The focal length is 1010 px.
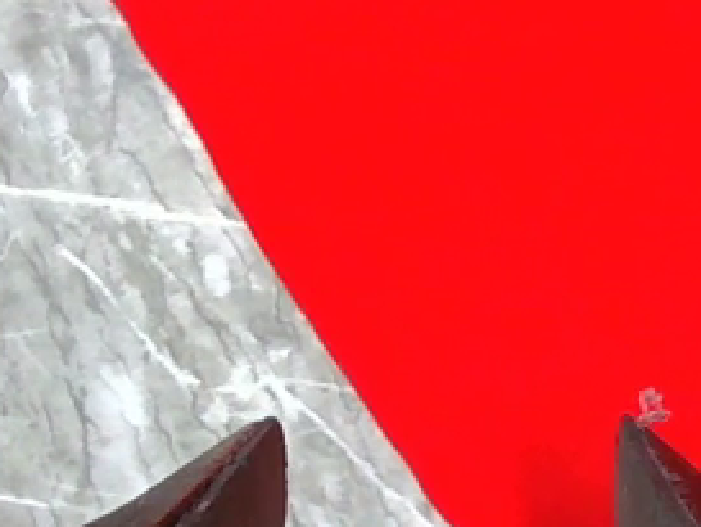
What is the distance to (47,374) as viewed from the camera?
253 millimetres

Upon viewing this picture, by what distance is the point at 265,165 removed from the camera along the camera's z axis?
9.31 inches

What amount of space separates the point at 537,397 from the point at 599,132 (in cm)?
6.0

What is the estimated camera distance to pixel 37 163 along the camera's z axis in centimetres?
25.1

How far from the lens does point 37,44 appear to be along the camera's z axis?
0.249m

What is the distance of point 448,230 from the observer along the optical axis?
8.92 inches

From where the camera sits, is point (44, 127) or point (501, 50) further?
point (44, 127)

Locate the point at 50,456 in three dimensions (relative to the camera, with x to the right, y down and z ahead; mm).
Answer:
(-72, 47, 254)

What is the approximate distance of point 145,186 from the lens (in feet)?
0.801

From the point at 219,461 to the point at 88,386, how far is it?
132 mm

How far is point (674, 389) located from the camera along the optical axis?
0.706 ft

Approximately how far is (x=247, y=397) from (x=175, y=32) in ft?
0.279

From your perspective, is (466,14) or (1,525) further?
(1,525)

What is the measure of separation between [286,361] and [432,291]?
3.8 cm

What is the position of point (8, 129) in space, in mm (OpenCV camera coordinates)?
(-80, -31, 252)

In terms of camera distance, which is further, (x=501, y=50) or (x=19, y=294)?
(x=19, y=294)

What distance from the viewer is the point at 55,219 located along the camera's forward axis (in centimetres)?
25.0

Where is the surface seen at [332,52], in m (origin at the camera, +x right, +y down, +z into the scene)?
(-0.003, -0.047, 0.231)

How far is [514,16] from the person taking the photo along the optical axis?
0.220 meters

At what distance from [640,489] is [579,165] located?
0.113 m

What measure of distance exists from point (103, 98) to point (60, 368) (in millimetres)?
65
